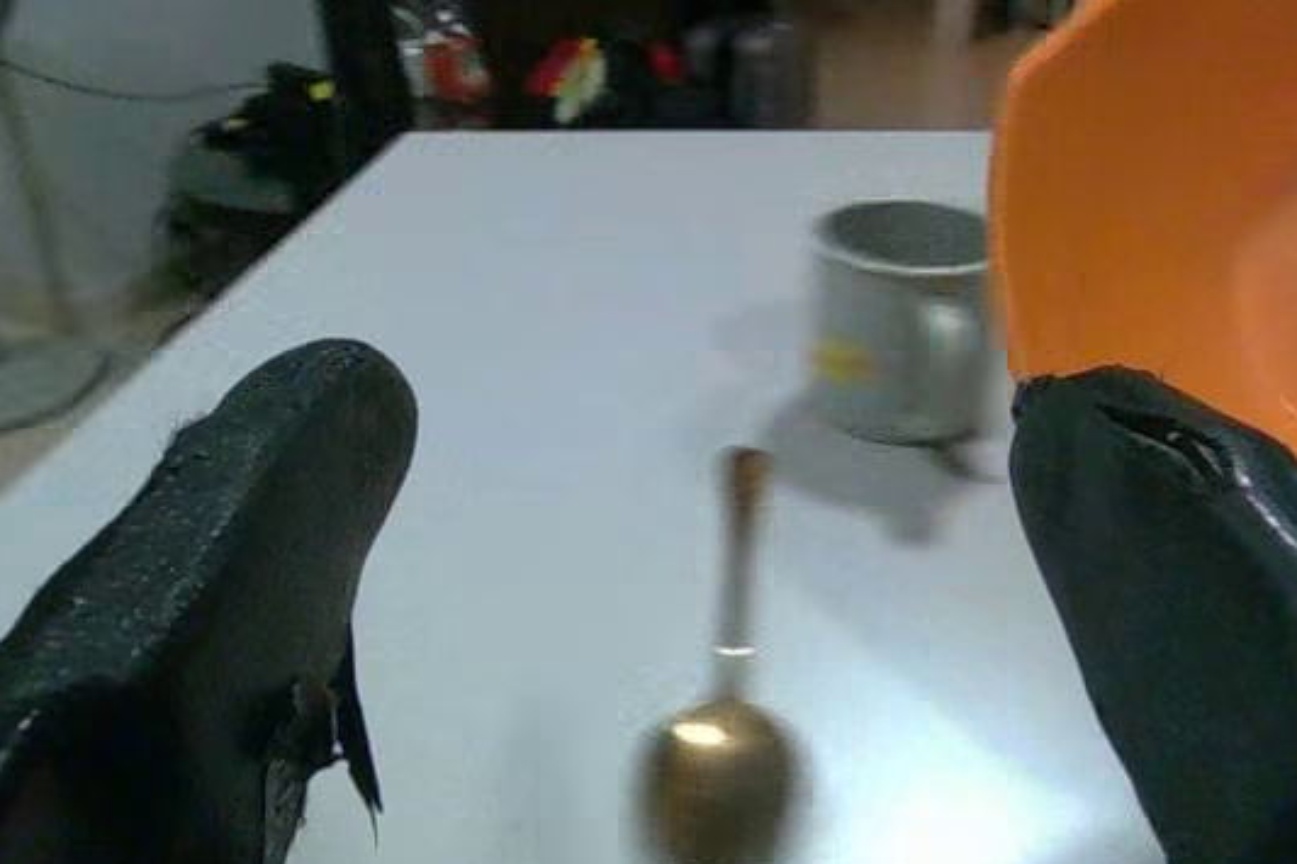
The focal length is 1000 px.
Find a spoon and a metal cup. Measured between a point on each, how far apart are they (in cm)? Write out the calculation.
Spoon: pixel (726, 750), depth: about 24.6 cm
Metal cup: pixel (904, 354), depth: about 37.5 cm
Difference in the image plane: about 12.4 cm
Depth difference = 37.5 - 24.6 = 12.9 cm
Straight-line distance = sqrt(difference in the image plane^2 + depth difference^2) = sqrt(12.4^2 + 12.9^2) = 17.9 cm
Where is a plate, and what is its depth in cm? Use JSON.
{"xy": [1225, 191], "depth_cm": 24.0}
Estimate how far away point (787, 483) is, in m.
0.383
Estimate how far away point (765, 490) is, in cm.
37.7
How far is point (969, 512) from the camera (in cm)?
36.8
